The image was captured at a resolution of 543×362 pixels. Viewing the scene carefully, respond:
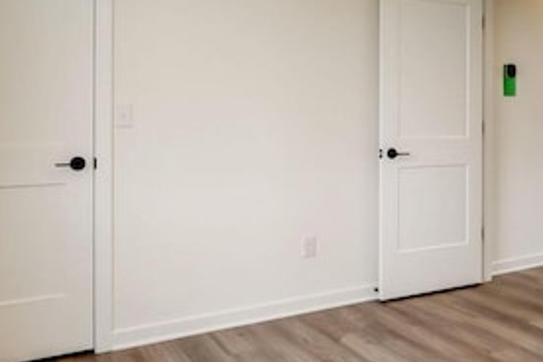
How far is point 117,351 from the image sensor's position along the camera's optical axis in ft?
10.8

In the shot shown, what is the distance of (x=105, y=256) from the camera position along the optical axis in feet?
10.7

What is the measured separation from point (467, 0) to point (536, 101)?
1.01m

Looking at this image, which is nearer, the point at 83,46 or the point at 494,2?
the point at 83,46

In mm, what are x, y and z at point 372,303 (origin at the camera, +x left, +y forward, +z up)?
(-644, 3816, -756)

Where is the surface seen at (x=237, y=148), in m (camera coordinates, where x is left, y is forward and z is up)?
(0.17, 3.47, 0.19)

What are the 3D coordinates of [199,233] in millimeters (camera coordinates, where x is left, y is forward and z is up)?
(355, 3445, -266)

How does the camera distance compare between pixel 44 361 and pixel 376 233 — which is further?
pixel 376 233

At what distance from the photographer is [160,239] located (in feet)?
11.1

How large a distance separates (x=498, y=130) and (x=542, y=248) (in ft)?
3.36

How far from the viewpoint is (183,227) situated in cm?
341

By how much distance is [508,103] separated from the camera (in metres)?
4.20

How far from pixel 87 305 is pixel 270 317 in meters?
0.96

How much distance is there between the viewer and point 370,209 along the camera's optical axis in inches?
152

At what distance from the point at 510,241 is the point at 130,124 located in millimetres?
2769

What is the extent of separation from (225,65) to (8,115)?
3.41 feet

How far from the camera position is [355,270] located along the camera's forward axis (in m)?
3.85

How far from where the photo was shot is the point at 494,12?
4056 mm

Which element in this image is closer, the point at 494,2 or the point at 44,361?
the point at 44,361

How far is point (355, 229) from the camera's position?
384 centimetres

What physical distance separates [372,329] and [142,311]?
120cm
